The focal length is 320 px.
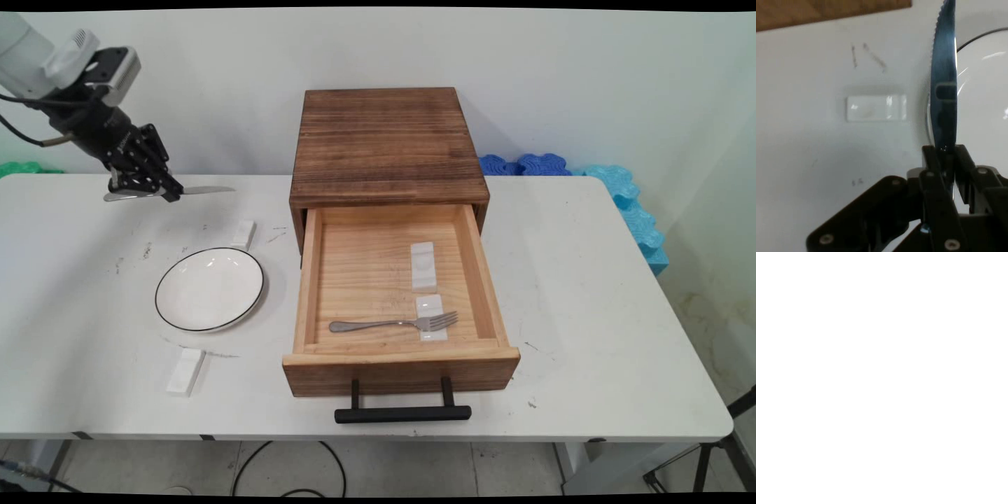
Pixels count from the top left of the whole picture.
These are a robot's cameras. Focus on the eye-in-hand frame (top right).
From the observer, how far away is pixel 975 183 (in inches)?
5.38

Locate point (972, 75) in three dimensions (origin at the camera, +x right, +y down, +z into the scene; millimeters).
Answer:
(105, -58, 365)

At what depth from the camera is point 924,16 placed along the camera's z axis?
38.7 cm

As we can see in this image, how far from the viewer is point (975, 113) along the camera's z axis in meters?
0.371

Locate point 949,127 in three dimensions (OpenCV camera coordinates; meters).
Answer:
(0.040, 0.001, 0.186)

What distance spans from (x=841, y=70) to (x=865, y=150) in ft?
0.350

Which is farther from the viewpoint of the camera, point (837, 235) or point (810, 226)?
point (810, 226)

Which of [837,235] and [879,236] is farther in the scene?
[879,236]

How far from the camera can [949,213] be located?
107mm

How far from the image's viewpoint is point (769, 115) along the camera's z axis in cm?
42.4

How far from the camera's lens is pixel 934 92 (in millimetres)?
183

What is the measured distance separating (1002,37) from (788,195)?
323 mm

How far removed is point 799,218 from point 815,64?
199 millimetres

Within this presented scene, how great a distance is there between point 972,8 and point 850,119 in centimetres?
19.6

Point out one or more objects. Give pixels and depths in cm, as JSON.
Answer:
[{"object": "serrated blade", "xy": [944, 78], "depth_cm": 17.9}]

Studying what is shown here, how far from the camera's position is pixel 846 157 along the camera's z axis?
402mm

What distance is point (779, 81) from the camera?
42.2cm

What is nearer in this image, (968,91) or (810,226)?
(968,91)
